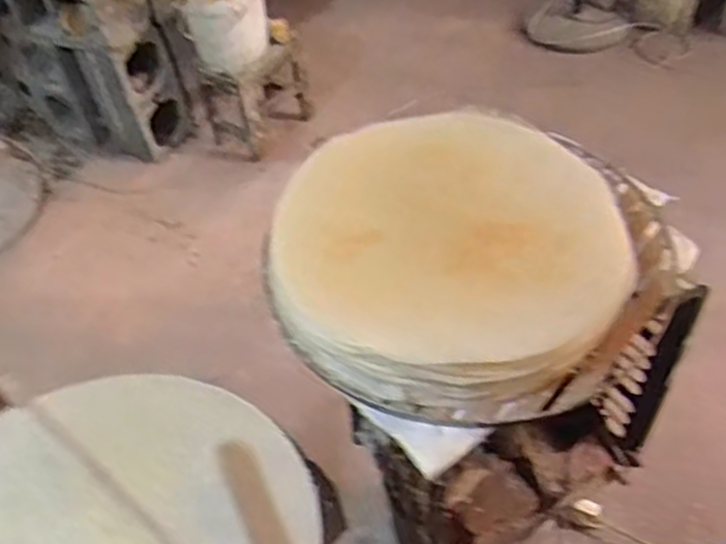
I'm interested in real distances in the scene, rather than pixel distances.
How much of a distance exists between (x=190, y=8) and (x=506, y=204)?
64.69 inches

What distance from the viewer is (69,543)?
2.118 feet

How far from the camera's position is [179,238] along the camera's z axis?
7.905 feet

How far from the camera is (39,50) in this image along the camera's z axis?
2.499 metres

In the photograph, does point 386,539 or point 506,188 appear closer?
point 506,188

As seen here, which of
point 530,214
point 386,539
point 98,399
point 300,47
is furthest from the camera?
point 300,47

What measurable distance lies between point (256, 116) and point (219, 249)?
0.445 metres

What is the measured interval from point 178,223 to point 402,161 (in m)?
1.650

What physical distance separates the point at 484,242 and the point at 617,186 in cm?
24.1

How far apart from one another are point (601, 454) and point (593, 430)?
0.040 metres

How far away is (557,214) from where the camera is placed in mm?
867

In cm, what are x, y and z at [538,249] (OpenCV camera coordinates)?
(18.9, -2.4, 83.2)

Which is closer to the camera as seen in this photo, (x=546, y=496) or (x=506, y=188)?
(x=506, y=188)

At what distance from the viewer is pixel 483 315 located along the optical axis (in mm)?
765

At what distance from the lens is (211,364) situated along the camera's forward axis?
2002mm

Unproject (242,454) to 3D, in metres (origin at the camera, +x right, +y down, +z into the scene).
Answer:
(-0.110, 0.166, 0.701)

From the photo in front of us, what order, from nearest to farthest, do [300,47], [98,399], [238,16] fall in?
[98,399] → [238,16] → [300,47]

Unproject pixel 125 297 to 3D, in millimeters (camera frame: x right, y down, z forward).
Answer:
(-674, 72, 2186)

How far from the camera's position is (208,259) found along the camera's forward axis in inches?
91.62

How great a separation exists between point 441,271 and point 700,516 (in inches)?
42.85

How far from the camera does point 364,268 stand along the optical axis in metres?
0.830

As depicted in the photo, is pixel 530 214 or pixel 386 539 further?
pixel 386 539

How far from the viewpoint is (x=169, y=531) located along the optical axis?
63.6 cm
